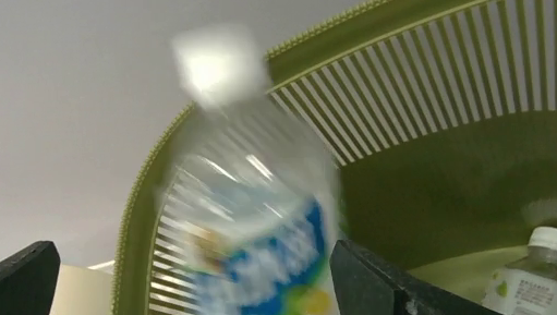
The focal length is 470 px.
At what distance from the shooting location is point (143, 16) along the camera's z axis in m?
0.274

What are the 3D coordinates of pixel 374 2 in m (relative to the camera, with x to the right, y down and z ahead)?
(0.039, -0.065, 0.211)

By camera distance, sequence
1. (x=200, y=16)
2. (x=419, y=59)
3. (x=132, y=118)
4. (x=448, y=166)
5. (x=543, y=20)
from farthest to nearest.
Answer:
(x=132, y=118) > (x=448, y=166) > (x=200, y=16) > (x=419, y=59) > (x=543, y=20)

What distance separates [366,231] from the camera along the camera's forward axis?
0.369m

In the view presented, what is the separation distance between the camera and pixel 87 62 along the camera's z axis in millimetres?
300

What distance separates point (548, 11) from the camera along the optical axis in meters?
0.201

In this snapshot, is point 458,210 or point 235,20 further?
point 458,210

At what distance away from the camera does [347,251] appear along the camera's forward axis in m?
0.137

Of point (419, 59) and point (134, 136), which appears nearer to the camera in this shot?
point (419, 59)

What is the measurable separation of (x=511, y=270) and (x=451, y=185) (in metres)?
0.087

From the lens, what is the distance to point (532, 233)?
1.253 ft

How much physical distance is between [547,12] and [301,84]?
10.2 centimetres

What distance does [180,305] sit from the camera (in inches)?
8.83

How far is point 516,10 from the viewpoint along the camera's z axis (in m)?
0.204

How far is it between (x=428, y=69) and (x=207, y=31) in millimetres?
129

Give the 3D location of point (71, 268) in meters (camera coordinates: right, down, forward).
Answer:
(-0.180, 0.096, 0.385)

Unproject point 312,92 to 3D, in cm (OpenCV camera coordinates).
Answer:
(1.6, -3.2, 24.4)

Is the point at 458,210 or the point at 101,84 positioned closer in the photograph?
the point at 101,84

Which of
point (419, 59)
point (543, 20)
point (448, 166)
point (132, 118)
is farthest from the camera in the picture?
point (132, 118)

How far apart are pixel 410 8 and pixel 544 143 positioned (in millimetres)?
125

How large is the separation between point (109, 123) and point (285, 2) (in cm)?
17.0

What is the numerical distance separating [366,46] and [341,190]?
115 millimetres

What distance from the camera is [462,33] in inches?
8.61
